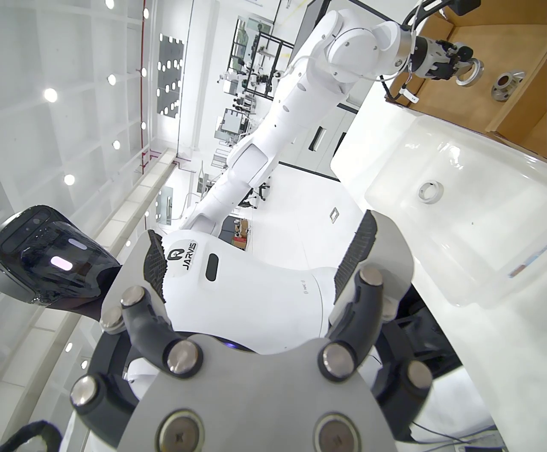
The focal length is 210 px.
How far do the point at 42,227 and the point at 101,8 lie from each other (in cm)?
533.6

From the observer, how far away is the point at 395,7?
738 millimetres

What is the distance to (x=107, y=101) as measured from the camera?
160.12 inches

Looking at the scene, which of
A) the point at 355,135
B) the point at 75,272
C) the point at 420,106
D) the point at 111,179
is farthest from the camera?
the point at 111,179

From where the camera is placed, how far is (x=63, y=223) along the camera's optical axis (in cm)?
41.1

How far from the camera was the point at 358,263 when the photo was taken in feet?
0.264

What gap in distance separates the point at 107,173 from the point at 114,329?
5.694m

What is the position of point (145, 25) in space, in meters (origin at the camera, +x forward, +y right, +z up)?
(4.296, -2.577, 4.311)

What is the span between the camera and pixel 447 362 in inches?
22.49

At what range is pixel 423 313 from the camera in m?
0.478

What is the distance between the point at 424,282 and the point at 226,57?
5.598m

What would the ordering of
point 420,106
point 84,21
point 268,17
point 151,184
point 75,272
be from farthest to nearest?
point 151,184, point 268,17, point 84,21, point 420,106, point 75,272

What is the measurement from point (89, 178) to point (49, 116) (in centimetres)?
135.1

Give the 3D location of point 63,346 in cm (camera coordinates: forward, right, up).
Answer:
(319.5, -325.4, -210.0)

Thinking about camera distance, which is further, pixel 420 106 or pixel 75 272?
pixel 420 106

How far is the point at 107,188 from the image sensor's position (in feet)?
14.997

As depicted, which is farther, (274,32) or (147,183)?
(147,183)

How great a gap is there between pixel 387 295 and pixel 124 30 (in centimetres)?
619.0

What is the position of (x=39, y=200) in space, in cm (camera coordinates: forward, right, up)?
(322.3, -362.5, 29.8)

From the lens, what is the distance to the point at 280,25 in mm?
3944

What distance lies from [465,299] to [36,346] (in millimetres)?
4950

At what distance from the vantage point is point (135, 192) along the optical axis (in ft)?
17.198

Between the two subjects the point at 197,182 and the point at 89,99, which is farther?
the point at 197,182
